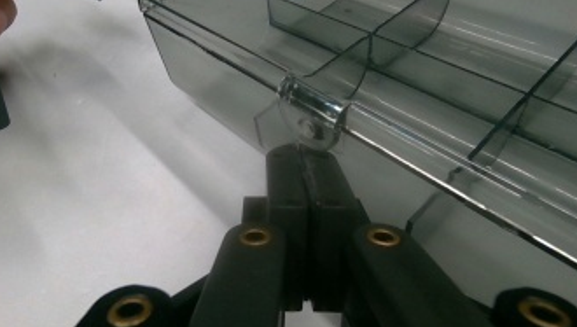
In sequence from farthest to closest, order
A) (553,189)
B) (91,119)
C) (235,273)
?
(91,119), (553,189), (235,273)

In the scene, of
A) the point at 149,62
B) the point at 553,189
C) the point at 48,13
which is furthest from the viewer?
the point at 48,13

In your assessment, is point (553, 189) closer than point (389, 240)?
No

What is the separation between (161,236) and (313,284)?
0.076 meters

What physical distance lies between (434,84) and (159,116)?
122 millimetres

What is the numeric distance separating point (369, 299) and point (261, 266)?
1.8 cm

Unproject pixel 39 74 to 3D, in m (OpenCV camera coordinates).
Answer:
(-0.145, -0.052, 0.213)

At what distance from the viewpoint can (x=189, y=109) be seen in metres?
0.176

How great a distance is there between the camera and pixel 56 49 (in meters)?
0.227

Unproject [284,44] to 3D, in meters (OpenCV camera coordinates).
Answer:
(-0.002, -0.060, 0.191)

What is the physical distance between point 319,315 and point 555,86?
119 millimetres

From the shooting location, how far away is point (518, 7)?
166mm

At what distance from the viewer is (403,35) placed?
169 millimetres

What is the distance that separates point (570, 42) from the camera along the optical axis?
16.0cm

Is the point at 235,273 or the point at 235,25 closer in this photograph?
the point at 235,273

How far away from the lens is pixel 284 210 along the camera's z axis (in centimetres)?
7.7

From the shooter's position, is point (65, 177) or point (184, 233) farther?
point (65, 177)

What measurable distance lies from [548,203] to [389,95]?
6.9 cm

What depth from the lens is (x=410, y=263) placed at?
64mm

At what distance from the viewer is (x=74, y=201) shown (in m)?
0.149

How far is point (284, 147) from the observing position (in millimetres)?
103

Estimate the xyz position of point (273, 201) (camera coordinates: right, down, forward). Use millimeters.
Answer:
(-3, 8, 78)

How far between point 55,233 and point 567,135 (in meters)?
0.191
